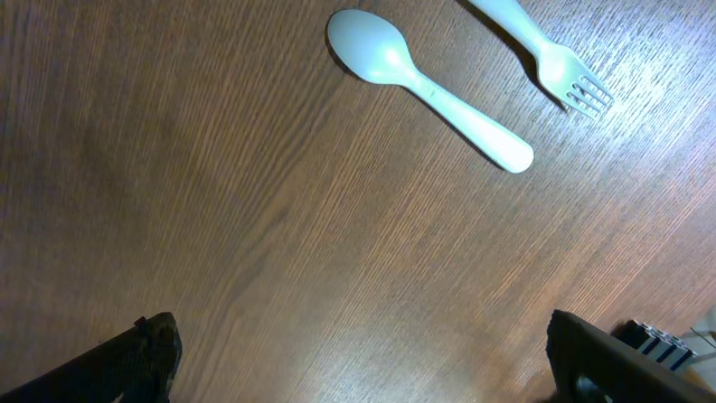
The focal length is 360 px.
**For the white spoon at (369, 44) to have a larger x coordinate than the fork at (567, 78), which way must the x-axis increase across the image: right or left?**
left

**Reading this image like a line of Arabic text, which would you reach first, the white spoon at (369, 44) or the fork at (567, 78)?**
the fork

